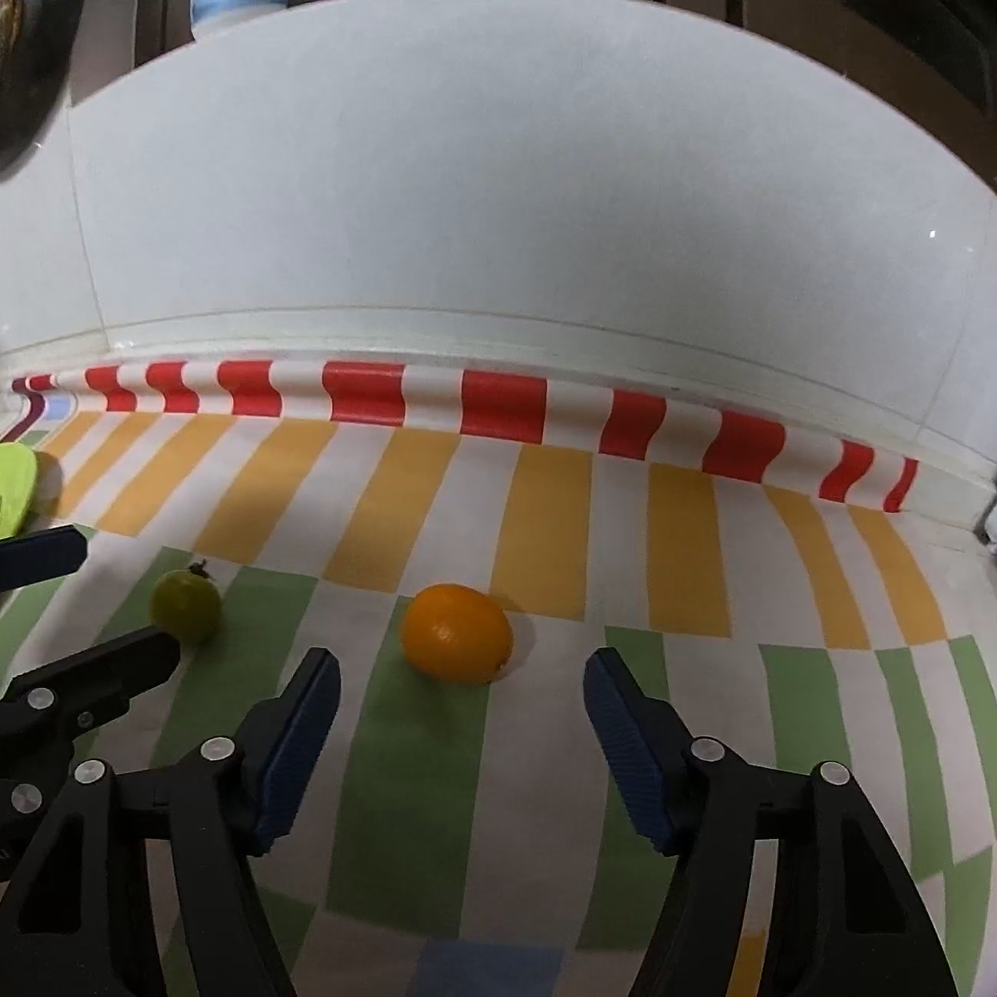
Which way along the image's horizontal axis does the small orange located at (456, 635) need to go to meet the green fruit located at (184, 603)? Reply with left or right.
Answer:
Left
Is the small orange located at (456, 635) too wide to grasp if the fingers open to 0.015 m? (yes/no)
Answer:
Yes
